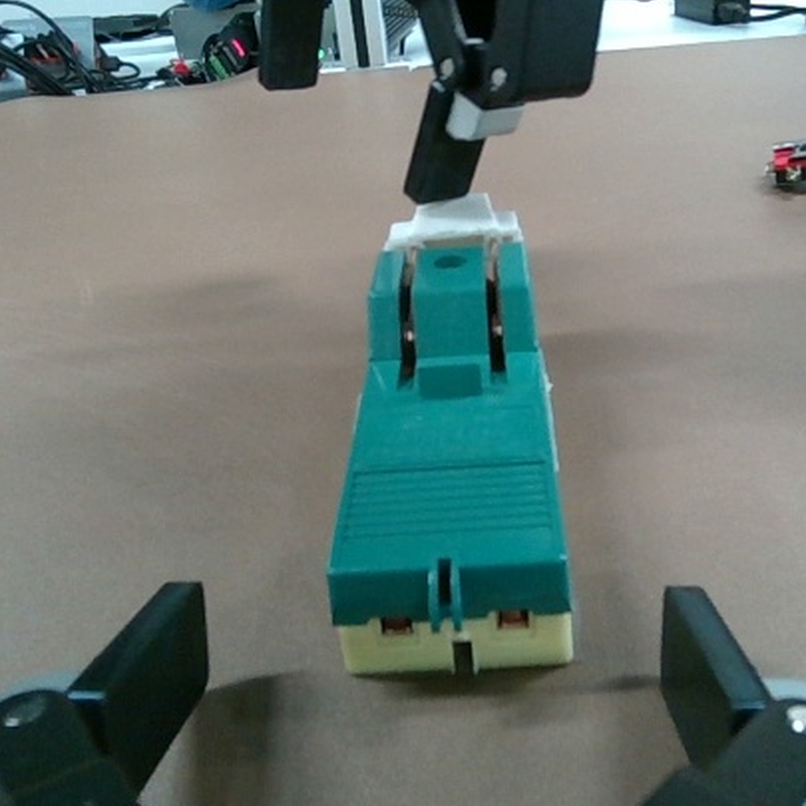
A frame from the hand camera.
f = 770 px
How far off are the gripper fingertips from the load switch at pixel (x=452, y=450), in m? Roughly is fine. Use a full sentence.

Measured at the fingertips, my distance to the load switch at pixel (x=452, y=450) is 0.04 metres.

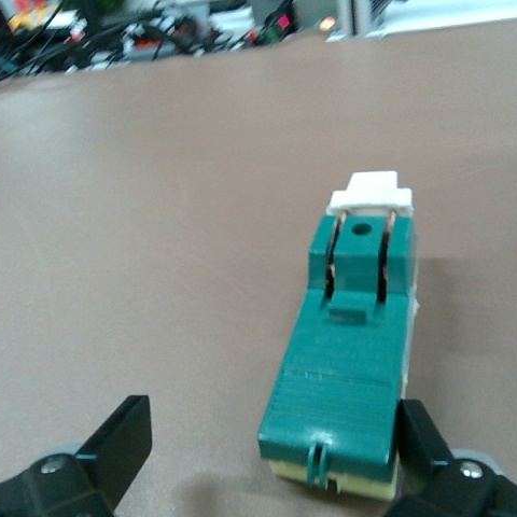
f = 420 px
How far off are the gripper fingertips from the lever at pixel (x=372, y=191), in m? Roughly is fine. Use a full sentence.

Measured at the fingertips, my distance to the lever at pixel (x=372, y=191) is 0.11 metres.

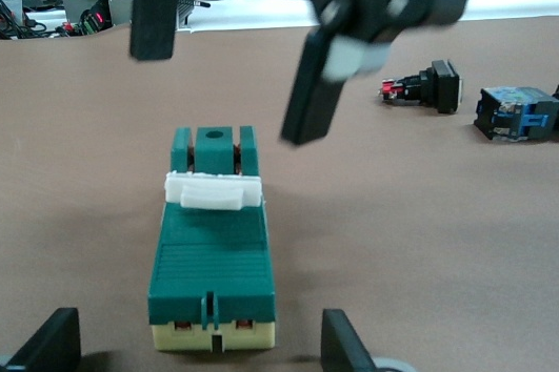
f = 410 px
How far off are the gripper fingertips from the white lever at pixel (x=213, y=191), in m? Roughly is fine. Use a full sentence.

Measured at the fingertips, my distance to the white lever at pixel (x=213, y=191) is 0.06 metres.

